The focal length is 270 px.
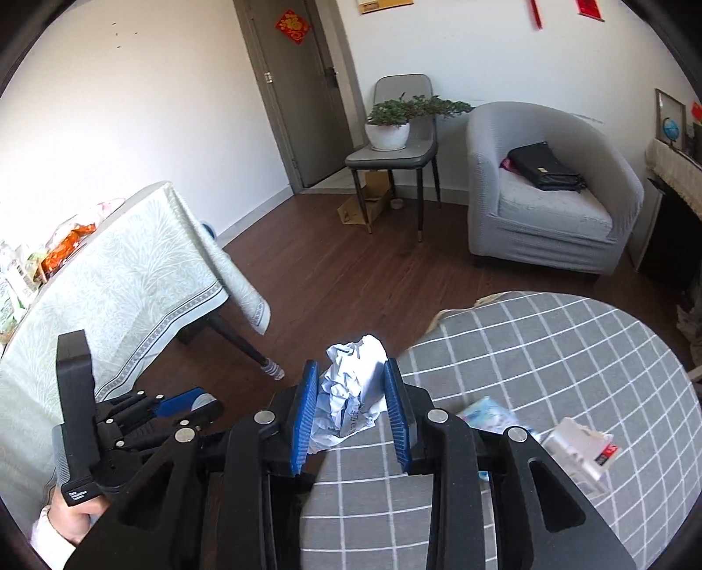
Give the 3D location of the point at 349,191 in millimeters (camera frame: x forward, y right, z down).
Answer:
(2014, -4, -818)

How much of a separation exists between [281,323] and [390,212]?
0.970 m

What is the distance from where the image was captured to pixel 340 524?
16.1 cm

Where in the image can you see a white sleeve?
(48, 539)

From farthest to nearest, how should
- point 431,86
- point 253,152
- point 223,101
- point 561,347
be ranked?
1. point 253,152
2. point 223,101
3. point 431,86
4. point 561,347

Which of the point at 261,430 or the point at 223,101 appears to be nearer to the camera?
the point at 261,430

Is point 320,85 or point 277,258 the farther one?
point 320,85

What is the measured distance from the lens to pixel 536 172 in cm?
79.9

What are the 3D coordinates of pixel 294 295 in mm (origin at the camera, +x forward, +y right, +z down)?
(1229, -260, -1)

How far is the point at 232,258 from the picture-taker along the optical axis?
5.463 ft

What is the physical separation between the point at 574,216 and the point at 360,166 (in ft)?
3.164

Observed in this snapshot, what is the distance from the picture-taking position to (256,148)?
5.929ft

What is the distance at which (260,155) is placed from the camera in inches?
73.33

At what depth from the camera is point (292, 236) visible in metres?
1.663

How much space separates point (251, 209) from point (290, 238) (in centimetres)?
61.2

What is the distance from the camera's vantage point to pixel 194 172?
58.03 inches

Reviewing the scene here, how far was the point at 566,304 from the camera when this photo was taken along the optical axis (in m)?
0.258

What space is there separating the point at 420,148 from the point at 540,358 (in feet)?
3.942
